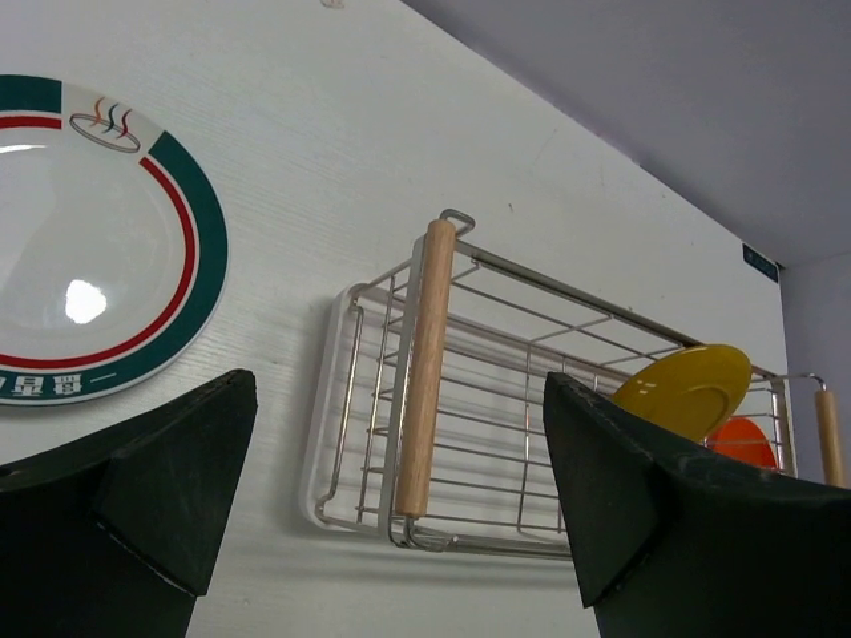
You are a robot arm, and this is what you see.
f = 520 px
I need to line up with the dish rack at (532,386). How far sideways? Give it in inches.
4.6 in to the right, approximately.
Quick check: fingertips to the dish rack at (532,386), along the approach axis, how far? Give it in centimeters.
Close to 19.3 cm.
